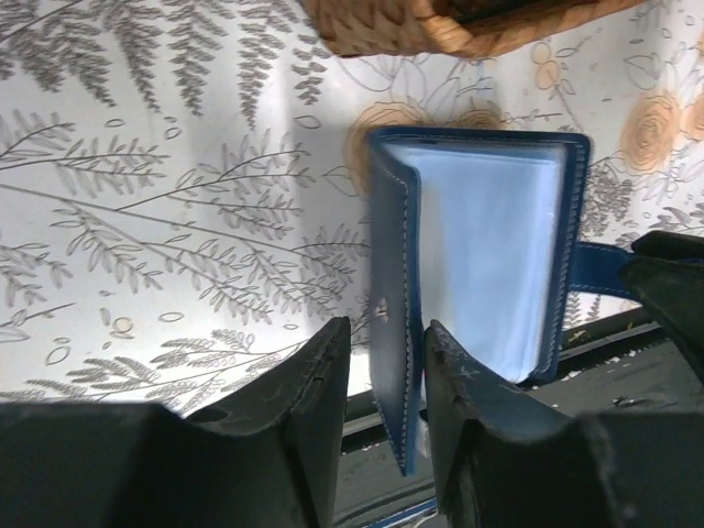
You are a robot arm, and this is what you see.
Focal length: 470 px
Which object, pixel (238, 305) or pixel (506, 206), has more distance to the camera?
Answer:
pixel (238, 305)
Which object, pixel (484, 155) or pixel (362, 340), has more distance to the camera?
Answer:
pixel (362, 340)
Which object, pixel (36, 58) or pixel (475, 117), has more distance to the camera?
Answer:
pixel (475, 117)
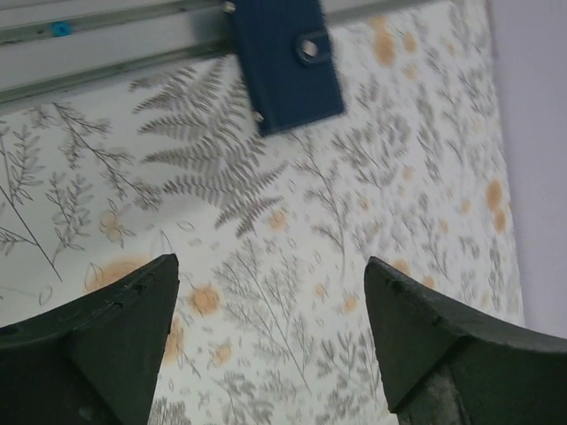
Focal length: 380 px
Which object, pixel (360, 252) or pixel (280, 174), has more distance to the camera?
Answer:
pixel (360, 252)
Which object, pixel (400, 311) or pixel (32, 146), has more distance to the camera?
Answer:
pixel (32, 146)
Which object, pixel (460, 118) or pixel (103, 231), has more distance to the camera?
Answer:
pixel (460, 118)
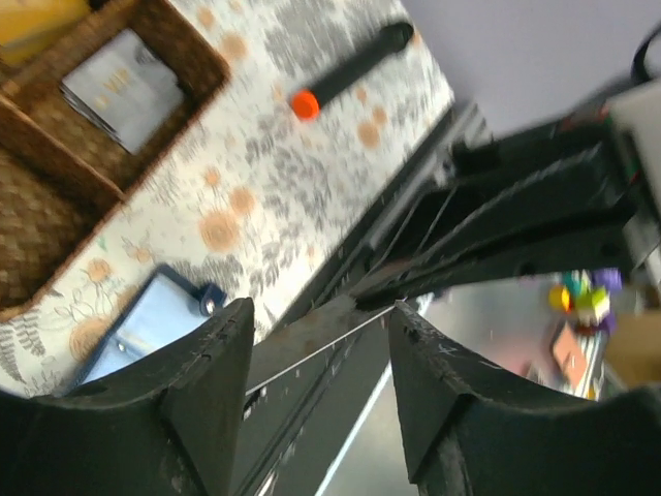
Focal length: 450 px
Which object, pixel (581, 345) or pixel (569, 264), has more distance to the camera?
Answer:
pixel (581, 345)
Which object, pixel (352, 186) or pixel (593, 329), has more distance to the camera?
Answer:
pixel (593, 329)
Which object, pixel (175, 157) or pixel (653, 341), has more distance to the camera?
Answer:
pixel (653, 341)
